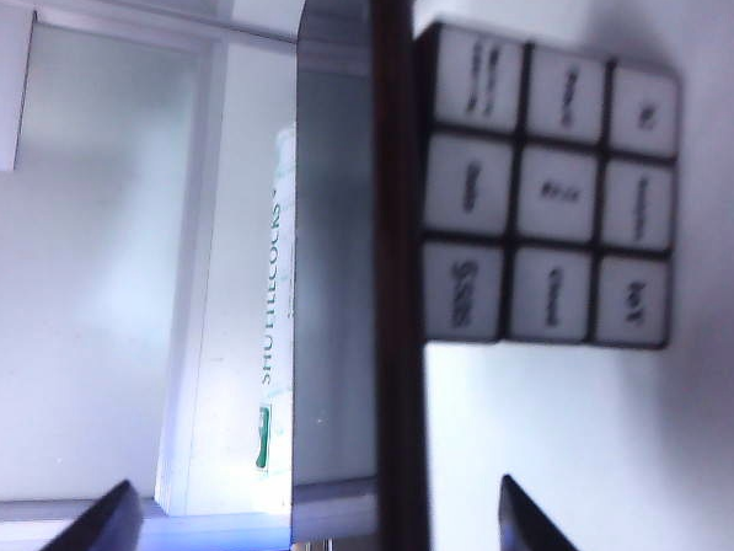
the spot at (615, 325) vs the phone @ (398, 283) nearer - the phone @ (398, 283)
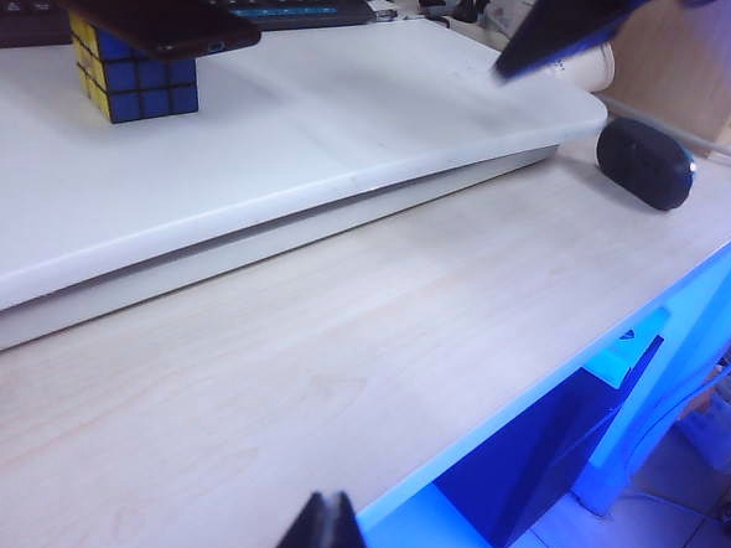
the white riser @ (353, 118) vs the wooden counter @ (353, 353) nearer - the wooden counter
